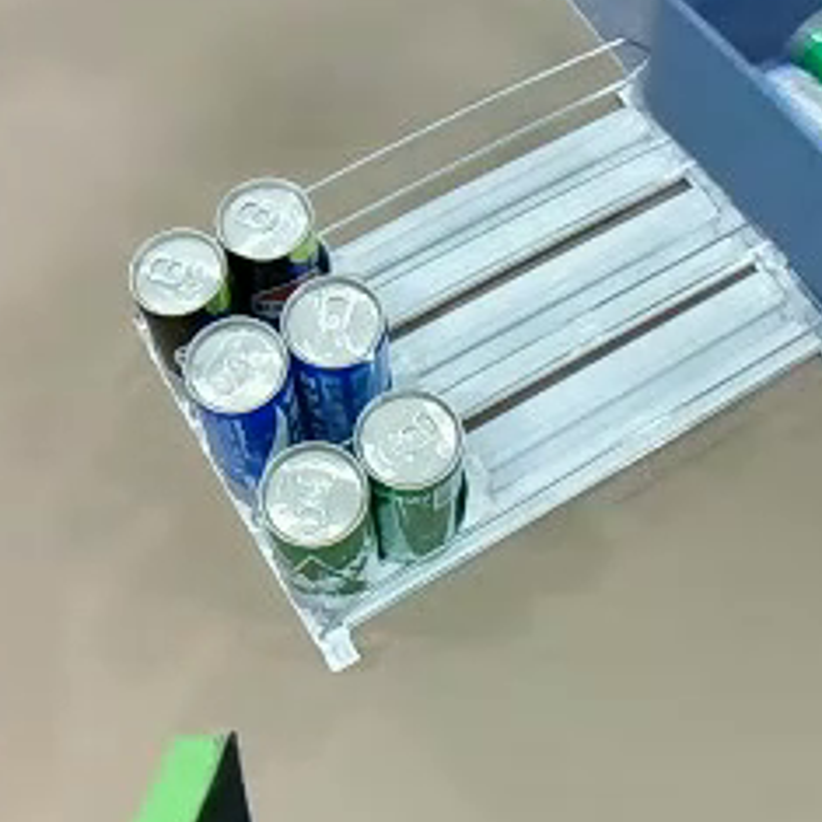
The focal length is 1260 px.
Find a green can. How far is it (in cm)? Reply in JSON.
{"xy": [407, 435], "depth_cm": 59.1}
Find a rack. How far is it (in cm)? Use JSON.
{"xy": [578, 295], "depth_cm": 78.3}
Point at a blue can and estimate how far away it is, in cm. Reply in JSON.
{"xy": [236, 358], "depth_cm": 59.5}
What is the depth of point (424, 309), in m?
0.769
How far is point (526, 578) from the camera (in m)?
0.713
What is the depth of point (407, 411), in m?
0.595
